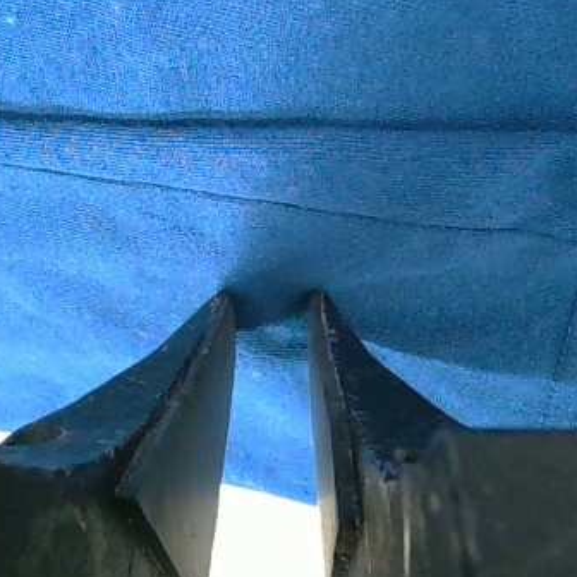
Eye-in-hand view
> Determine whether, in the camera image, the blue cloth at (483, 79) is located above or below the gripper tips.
Above
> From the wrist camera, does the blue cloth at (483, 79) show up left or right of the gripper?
Right
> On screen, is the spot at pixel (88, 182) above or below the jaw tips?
Above
